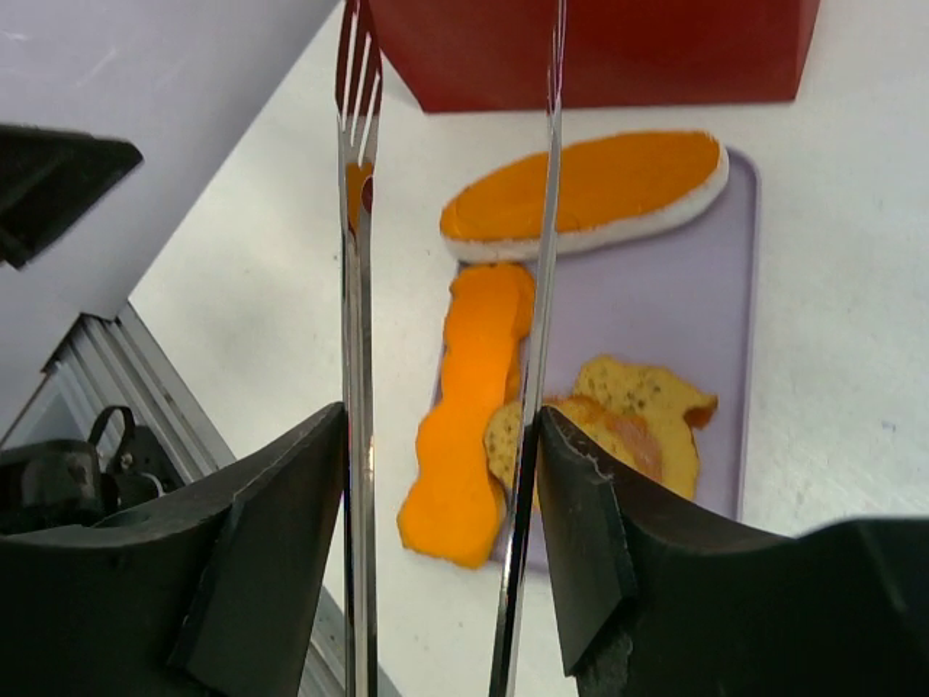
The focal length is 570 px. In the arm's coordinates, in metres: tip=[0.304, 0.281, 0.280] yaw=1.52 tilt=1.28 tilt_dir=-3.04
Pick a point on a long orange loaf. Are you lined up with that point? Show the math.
Long orange loaf: pixel (450, 519)
Spot straight below the gripper: (634, 509)
Offset right in the picture ≈ -0.117 m
Offset up in the picture ≈ -0.006 m
Picture right, in the arm's axes = (cos(yaw), sin(yaw)) = (cos(1.52), sin(1.52)) = (0.051, 0.999)
Picture up, in the arm's axes = (-sin(yaw), cos(yaw)) = (-0.999, 0.051)
Move = offset right × picture right + offset up × picture up = -0.117 × (0.051, 0.999) + (-0.006) × (-0.999, 0.051) = (0.000, -0.117) m
Target = tip + move = (0.304, 0.281) + (0.000, -0.117) = (0.304, 0.164) m
Length of the move = √(0.000² + (-0.117)²) = 0.117 m
Lined up (within 0.02 m)? 0.117 ≥ 0.02, so no
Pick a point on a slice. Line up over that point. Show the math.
Slice: pixel (643, 182)
Spot straight below the gripper: (634, 509)
Offset right in the picture ≈ 0.036 m
Offset up in the picture ≈ 0.204 m
Picture right, in the arm's axes = (cos(yaw), sin(yaw)) = (cos(1.52), sin(1.52)) = (0.051, 0.999)
Picture up, in the arm's axes = (-sin(yaw), cos(yaw)) = (-0.999, 0.051)
Move = offset right × picture right + offset up × picture up = 0.036 × (0.051, 0.999) + 0.204 × (-0.999, 0.051) = (-0.202, 0.046) m
Target = tip + move = (0.304, 0.281) + (-0.202, 0.046) = (0.102, 0.327) m
Length of the move = √((-0.202)² + 0.046²) = 0.207 m
Lined up before moving (within 0.02 m)? 0.207 ≥ 0.02, so no
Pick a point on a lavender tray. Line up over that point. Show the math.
Lavender tray: pixel (665, 298)
Spot straight below the gripper: (634, 509)
Offset right in the picture ≈ 0.036 m
Offset up in the picture ≈ 0.139 m
Picture right, in the arm's axes = (cos(yaw), sin(yaw)) = (cos(1.52), sin(1.52)) = (0.051, 0.999)
Picture up, in the arm's axes = (-sin(yaw), cos(yaw)) = (-0.999, 0.051)
Move = offset right × picture right + offset up × picture up = 0.036 × (0.051, 0.999) + 0.139 × (-0.999, 0.051) = (-0.137, 0.043) m
Target = tip + move = (0.304, 0.281) + (-0.137, 0.043) = (0.167, 0.324) m
Length of the move = √((-0.137)² + 0.043²) = 0.144 m
Lined up before moving (within 0.02 m)? 0.144 ≥ 0.02, so no
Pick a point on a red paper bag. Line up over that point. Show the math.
Red paper bag: pixel (466, 54)
Spot straight below the gripper: (634, 509)
Offset right in the picture ≈ -0.080 m
Offset up in the picture ≈ 0.341 m
Picture right, in the arm's axes = (cos(yaw), sin(yaw)) = (cos(1.52), sin(1.52)) = (0.051, 0.999)
Picture up, in the arm's axes = (-sin(yaw), cos(yaw)) = (-0.999, 0.051)
Move = offset right × picture right + offset up × picture up = -0.080 × (0.051, 0.999) + 0.341 × (-0.999, 0.051) = (-0.345, -0.063) m
Target = tip + move = (0.304, 0.281) + (-0.345, -0.063) = (-0.041, 0.218) m
Length of the move = √((-0.345)² + (-0.063)²) = 0.351 m
Lined up before moving (within 0.02 m)? 0.351 ≥ 0.02, so no
